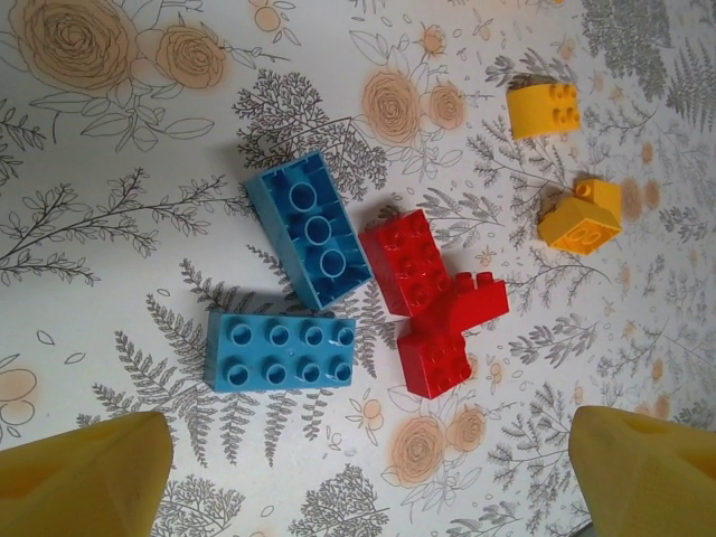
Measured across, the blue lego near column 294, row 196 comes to 3.5 cm.
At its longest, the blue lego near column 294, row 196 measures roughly 6.3 cm.
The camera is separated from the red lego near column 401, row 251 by 22.1 cm.
